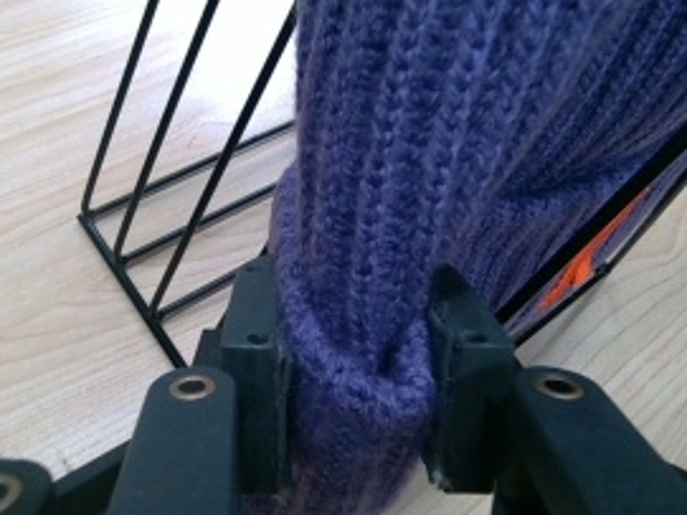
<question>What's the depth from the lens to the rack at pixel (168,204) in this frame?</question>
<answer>252 mm, roughly.</answer>
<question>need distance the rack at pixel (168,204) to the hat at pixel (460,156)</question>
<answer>204 mm</answer>
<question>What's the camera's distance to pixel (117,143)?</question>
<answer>Somewhere near 268 mm.</answer>
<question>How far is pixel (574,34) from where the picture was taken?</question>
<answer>Somewhere near 68 mm.</answer>
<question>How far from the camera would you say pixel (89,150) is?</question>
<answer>Its depth is about 262 mm.</answer>
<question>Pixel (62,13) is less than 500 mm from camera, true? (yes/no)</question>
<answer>yes</answer>
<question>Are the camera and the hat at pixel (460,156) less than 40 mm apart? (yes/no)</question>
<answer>no</answer>
